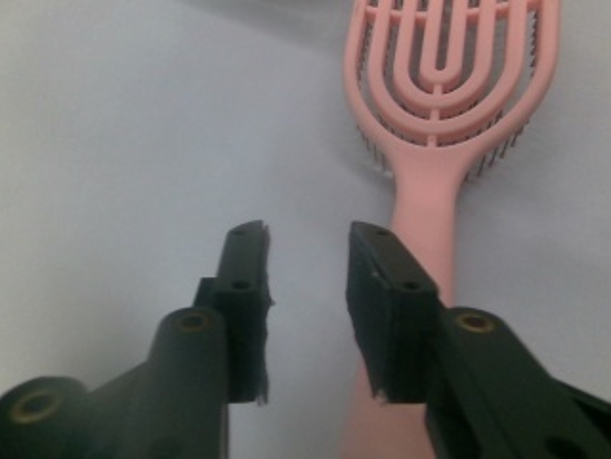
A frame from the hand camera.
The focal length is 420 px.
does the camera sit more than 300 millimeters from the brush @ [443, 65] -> nope
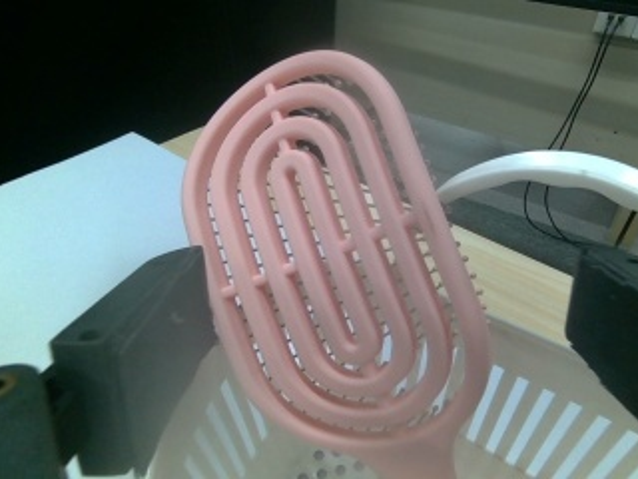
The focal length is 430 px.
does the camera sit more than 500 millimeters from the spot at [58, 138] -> yep
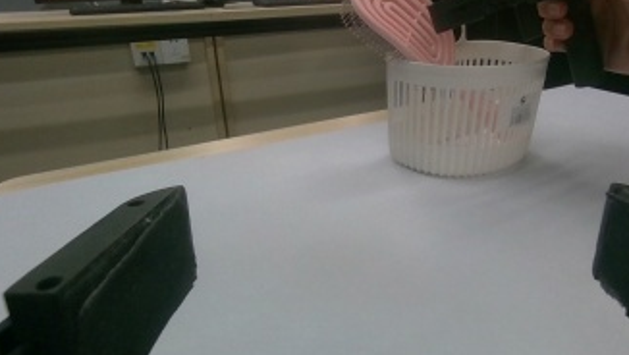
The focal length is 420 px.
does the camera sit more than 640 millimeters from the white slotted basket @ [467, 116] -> nope
